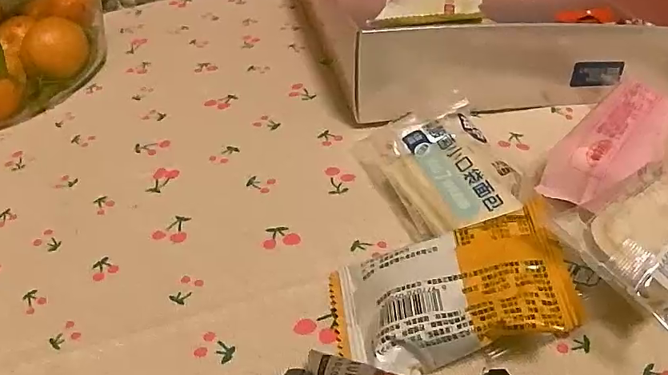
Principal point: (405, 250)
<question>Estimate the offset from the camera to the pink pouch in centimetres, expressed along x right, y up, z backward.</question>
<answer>(8.7, 3.8, -22.1)</answer>
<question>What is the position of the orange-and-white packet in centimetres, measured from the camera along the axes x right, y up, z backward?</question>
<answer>(0.9, -1.7, -17.3)</answer>
